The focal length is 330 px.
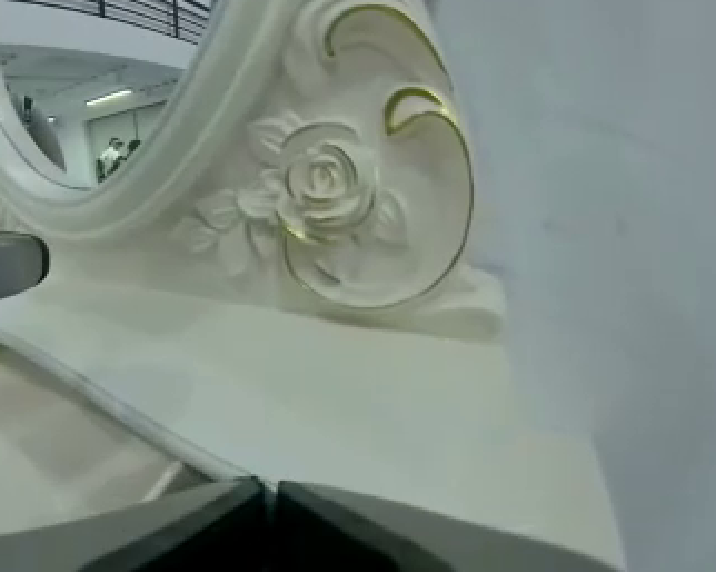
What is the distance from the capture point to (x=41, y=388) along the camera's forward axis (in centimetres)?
21.8

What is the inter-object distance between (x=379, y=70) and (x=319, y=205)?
0.263ft

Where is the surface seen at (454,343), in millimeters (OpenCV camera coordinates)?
(62, 36, 216)

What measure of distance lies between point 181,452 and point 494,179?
0.724ft

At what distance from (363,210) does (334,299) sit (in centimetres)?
6.4

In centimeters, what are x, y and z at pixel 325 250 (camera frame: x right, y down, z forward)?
(-1.9, -2.2, 20.6)

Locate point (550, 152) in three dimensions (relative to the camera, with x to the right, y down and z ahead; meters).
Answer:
(0.111, -0.075, 0.184)

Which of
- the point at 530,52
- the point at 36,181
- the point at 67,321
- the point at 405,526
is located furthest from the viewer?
the point at 36,181

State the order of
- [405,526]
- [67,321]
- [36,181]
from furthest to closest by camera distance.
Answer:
[36,181] → [67,321] → [405,526]

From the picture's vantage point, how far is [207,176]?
0.204 meters

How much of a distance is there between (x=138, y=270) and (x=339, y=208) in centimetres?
19.6

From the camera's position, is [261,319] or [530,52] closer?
[530,52]

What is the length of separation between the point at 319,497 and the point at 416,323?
14.1cm

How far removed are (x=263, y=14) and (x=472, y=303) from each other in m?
0.199

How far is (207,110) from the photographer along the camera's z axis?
0.579 ft

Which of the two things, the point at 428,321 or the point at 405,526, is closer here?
the point at 405,526

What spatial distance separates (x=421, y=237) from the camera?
0.195 m

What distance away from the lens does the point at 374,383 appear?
0.185 metres

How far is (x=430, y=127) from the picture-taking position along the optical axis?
169 mm

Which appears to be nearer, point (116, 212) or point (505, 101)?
point (505, 101)

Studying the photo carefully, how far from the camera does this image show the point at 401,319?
215 mm

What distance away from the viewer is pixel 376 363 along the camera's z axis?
0.647ft

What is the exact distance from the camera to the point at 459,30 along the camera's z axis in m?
0.165
